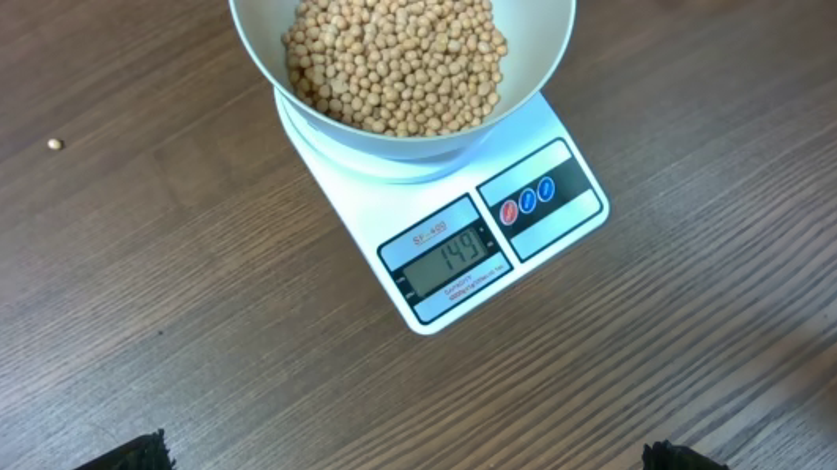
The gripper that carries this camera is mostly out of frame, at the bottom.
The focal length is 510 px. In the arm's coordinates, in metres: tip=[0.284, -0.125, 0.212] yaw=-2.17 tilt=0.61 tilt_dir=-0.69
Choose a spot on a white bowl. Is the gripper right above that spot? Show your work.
White bowl: pixel (536, 46)
Spot straight below the gripper: (394, 393)
Gap right in the picture: about 0.070 m
Gap up in the picture: about 0.186 m
Picture right, in the arm's axes = (cos(yaw), sin(yaw)) = (cos(-2.17), sin(-2.17)) = (-0.564, -0.826)
Picture up, in the arm's axes = (-sin(yaw), cos(yaw)) = (0.826, -0.564)
Move = gap right * picture right + gap up * picture up = 0.070 * (-0.564, -0.826) + 0.186 * (0.826, -0.564) = (0.114, -0.163) m
Target = tip + move = (0.284, -0.125) + (0.114, -0.163) = (0.398, -0.288) m
Length of the move = sqrt(0.114^2 + (-0.163)^2) = 0.199 m
Lined up (within 0.02 m)? 0.199 >= 0.02, so no
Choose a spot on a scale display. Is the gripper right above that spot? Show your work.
Scale display: pixel (459, 253)
Spot straight below the gripper: (394, 393)
Gap right in the picture: about 0.037 m
Gap up in the picture: about 0.086 m
Picture right, in the arm's axes = (cos(yaw), sin(yaw)) = (cos(-2.17), sin(-2.17)) = (-0.564, -0.826)
Picture up, in the arm's axes = (-sin(yaw), cos(yaw)) = (0.826, -0.564)
Move = gap right * picture right + gap up * picture up = 0.037 * (-0.564, -0.826) + 0.086 * (0.826, -0.564) = (0.050, -0.079) m
Target = tip + move = (0.284, -0.125) + (0.050, -0.079) = (0.334, -0.204) m
Length of the move = sqrt(0.050^2 + (-0.079)^2) = 0.093 m
Lined up (within 0.02 m)? 0.093 >= 0.02, so no
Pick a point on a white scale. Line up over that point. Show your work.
White scale: pixel (459, 220)
Spot straight below the gripper: (394, 393)
Gap right in the picture: about 0.037 m
Gap up in the picture: about 0.106 m
Picture right, in the arm's axes = (cos(yaw), sin(yaw)) = (cos(-2.17), sin(-2.17)) = (-0.564, -0.826)
Picture up, in the arm's axes = (-sin(yaw), cos(yaw)) = (0.826, -0.564)
Move = gap right * picture right + gap up * picture up = 0.037 * (-0.564, -0.826) + 0.106 * (0.826, -0.564) = (0.067, -0.090) m
Target = tip + move = (0.284, -0.125) + (0.067, -0.090) = (0.351, -0.215) m
Length of the move = sqrt(0.067^2 + (-0.090)^2) = 0.112 m
Already lined up (within 0.02 m)? 0.112 >= 0.02, so no
